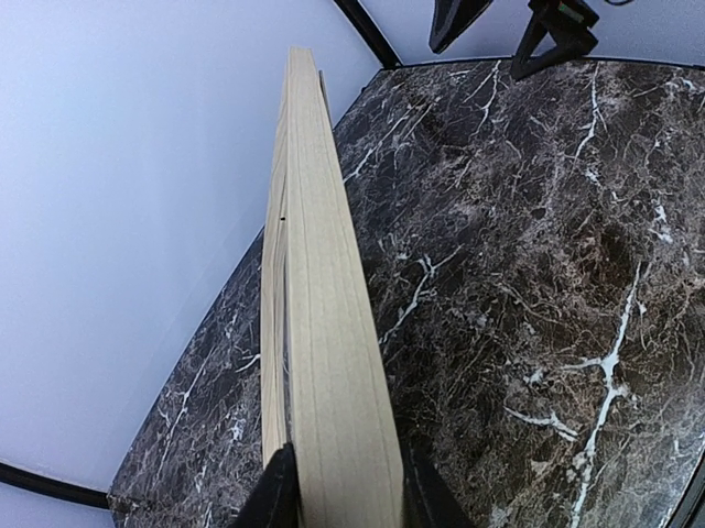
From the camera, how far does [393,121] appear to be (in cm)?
61.3

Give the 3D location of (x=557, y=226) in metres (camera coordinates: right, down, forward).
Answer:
(0.222, -0.041, 0.346)

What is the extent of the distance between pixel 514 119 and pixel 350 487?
50.8cm

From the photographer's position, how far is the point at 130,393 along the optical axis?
62.9cm

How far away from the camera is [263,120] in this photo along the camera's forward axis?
2.171 feet

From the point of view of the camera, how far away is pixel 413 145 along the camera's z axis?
54.9 cm

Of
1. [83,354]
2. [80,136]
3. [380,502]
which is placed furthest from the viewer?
[83,354]

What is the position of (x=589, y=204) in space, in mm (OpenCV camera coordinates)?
(257, -64, 333)

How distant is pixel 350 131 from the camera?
26.64 inches

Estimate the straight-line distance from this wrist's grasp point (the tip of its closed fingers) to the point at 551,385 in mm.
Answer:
261

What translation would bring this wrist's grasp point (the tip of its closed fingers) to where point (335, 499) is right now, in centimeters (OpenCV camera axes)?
(-0.4, -0.3, -2.1)

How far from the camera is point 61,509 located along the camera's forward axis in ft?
1.666

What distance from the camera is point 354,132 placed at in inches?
26.38

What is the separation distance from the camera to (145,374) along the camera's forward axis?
25.26 inches

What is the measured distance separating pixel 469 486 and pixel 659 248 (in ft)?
0.911

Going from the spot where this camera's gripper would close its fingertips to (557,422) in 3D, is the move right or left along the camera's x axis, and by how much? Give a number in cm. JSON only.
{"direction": "right", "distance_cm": 17.5}

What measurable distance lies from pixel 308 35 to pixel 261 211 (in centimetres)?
37.2

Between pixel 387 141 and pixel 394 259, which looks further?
pixel 387 141

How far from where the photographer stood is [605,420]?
235 millimetres

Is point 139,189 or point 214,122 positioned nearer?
point 139,189

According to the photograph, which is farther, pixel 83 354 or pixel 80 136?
pixel 83 354

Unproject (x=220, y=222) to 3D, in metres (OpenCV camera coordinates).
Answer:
(-0.224, -0.078, 0.667)

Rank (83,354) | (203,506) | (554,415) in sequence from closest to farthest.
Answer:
(554,415) → (203,506) → (83,354)

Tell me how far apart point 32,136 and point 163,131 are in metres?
0.224

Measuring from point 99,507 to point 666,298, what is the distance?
40.12 inches

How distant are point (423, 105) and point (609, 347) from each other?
47.9cm

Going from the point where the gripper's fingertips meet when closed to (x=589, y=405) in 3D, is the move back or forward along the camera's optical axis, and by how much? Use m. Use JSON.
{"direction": "forward", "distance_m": 0.157}
